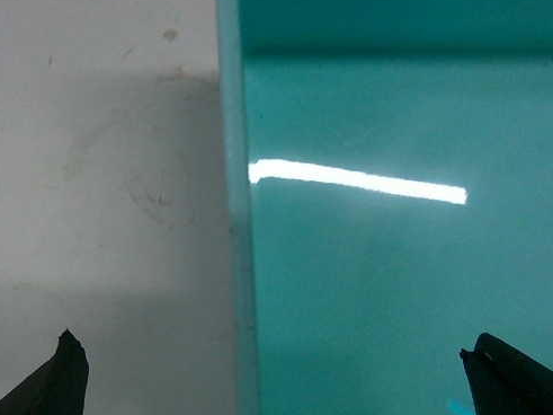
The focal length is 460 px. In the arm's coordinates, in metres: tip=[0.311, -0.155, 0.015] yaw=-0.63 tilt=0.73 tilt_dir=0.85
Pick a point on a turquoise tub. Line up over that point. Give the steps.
Turquoise tub: at (407, 112)
Spot straight below the gripper: (248, 352)
Offset right in the image ≈ 0.065 m
Offset up in the image ≈ 0.093 m
Image right, in the arm's axes = (cos(yaw), sin(yaw)) = (cos(-0.63), sin(-0.63)) = (0.808, -0.589)
Image up, in the arm's axes = (-sin(yaw), cos(yaw)) = (0.589, 0.808)
Move = offset right * image right + offset up * image up = 0.065 * (0.808, -0.589) + 0.093 * (0.589, 0.808) = (0.107, 0.037) m
New position = tip + move = (0.311, -0.155) + (0.107, 0.037) = (0.418, -0.118) m
Distance to move = sqrt(0.107^2 + 0.037^2) = 0.113 m
Lined up already (within 0.02 m)? 0.113 >= 0.02, so no
